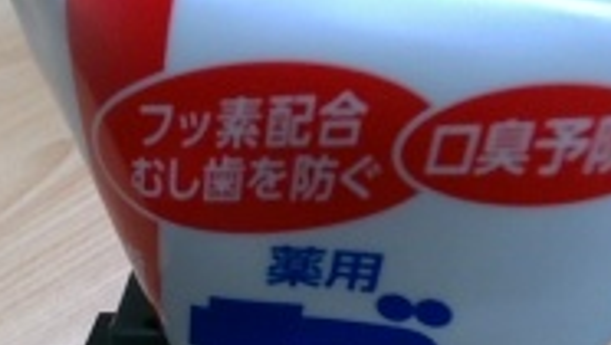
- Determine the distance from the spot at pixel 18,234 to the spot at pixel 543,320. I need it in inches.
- 7.6 in.
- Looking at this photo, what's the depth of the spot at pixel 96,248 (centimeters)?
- 21.5 cm.
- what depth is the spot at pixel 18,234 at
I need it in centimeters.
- 21.6 cm.
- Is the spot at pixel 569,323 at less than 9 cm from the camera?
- Yep.
